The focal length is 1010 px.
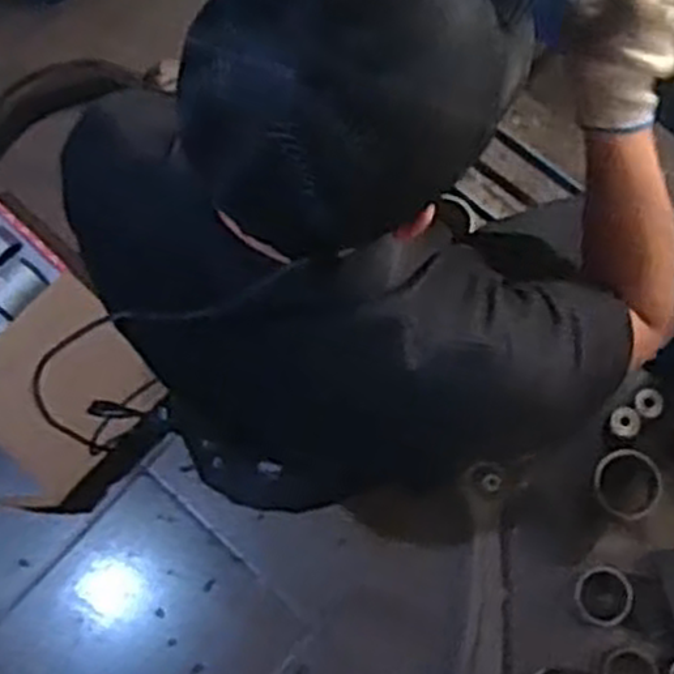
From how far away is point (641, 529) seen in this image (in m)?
1.278

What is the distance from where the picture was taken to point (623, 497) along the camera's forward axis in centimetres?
127.1

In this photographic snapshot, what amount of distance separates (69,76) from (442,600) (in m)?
0.908

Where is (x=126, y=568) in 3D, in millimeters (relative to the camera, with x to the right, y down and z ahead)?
(-275, 302, 1370)

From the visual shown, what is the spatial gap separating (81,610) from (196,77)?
981 mm

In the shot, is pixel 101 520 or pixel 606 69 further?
pixel 101 520

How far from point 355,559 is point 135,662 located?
0.311 meters

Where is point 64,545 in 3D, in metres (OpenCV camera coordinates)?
(-0.352, 0.269, 1.360)

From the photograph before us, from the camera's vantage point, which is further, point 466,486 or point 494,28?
point 466,486

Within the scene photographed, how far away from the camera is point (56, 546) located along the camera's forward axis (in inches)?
53.52

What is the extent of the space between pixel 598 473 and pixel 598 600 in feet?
0.503

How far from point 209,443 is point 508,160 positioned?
25.61 inches

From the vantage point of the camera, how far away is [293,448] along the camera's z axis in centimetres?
100.1

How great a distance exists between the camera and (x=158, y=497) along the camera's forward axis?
4.538ft

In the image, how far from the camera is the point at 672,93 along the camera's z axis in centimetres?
100.4

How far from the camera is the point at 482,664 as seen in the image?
1.260 m

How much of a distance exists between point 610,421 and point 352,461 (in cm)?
43.8

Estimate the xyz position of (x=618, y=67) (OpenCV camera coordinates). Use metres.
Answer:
(0.210, -0.201, 0.734)

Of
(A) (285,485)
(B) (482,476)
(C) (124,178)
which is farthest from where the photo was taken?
(B) (482,476)

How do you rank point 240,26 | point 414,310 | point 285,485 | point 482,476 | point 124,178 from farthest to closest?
1. point 482,476
2. point 285,485
3. point 124,178
4. point 414,310
5. point 240,26

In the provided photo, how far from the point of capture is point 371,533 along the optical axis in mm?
1341

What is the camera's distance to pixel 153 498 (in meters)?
1.383

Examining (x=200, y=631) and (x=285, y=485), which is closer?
(x=285, y=485)
